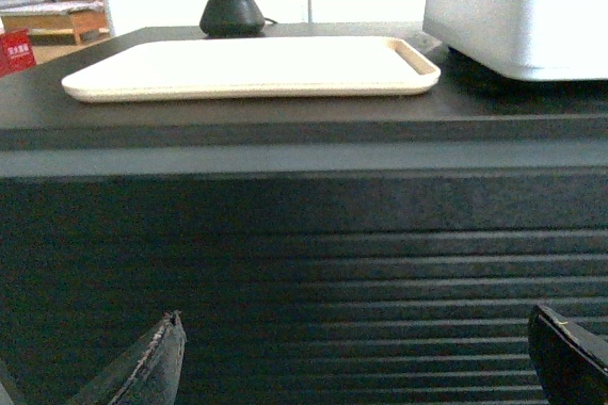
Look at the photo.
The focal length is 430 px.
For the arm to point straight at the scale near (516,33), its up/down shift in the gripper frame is 3.5 cm up.
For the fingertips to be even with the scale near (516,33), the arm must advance 23.6 cm.
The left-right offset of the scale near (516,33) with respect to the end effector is 12.8 cm to the right.
